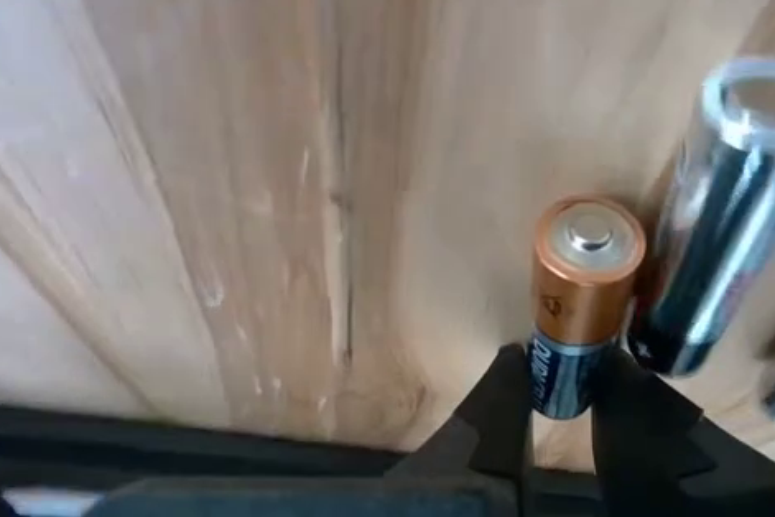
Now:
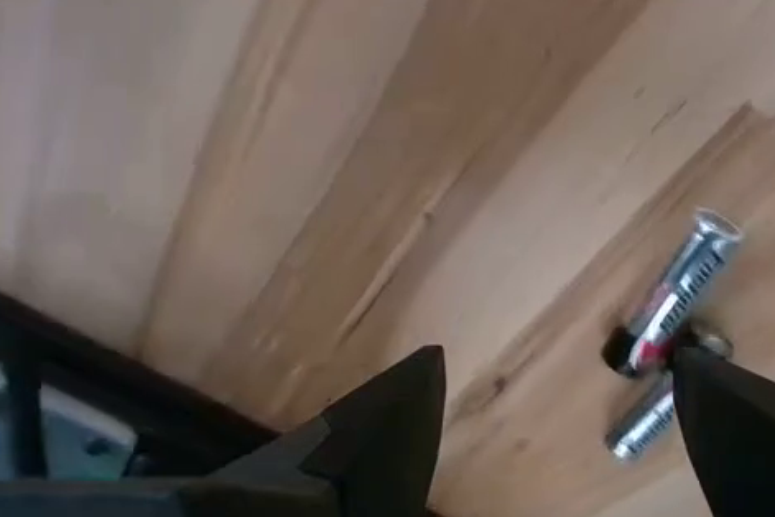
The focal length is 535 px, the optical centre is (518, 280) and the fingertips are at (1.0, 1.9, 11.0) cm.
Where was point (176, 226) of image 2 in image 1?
[60, 313]
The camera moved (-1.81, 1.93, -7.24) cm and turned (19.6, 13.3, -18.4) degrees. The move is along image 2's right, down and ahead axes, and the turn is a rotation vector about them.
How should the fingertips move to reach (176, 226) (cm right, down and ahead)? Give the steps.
Match in image 1: (60, 313)
Lens distortion: small
Without the rotation = (60, 313) rotated by (-19.6, -13.3, 18.4) degrees = (-254, 315)
Disparity in x = -254 - 176 = -430 px
Pixels from centre = -254 - 518 = -772 px
Depth = (focal length × move right - pixels from centre × move ahead) / disparity = (535 × (-1.81) - (-772) × (-7.24)) / (-430) = (-968.35 - 5589.28) / (-430) = -6557.63 / (-430) = 15.3 cm
Right of the camera = (x - centre x) × depth / focal length = (176 - 518) × 15.3 / 535 = -9.8 cm
Down from the camera = (y - centre y) × depth / focal length = (226 - 280) × 15.3 / 535 = -1.5 cm
Offset = (right, down, depth) - fingertips = (-9.8, -1.5, 15.3) - (1.0, 1.9, 11.0) = (-10.8, -3.4, 4.3) cm
Between the fingers? no
